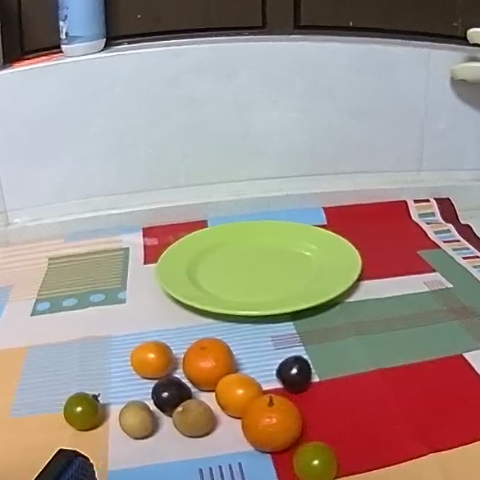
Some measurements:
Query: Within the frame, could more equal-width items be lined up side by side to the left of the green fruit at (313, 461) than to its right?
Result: yes
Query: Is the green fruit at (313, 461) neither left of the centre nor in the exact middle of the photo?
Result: yes
